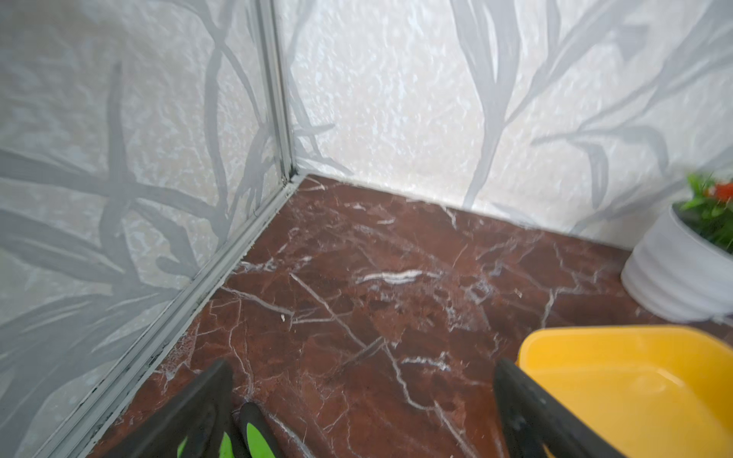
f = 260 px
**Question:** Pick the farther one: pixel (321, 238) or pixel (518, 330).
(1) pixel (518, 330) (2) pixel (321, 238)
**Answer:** 2

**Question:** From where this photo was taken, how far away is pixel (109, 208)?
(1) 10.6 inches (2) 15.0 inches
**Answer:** 1

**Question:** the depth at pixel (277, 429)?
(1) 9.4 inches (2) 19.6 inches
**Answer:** 1

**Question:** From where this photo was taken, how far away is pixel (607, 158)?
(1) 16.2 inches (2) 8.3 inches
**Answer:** 1

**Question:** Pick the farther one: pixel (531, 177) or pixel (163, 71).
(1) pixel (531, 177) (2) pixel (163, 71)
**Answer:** 1

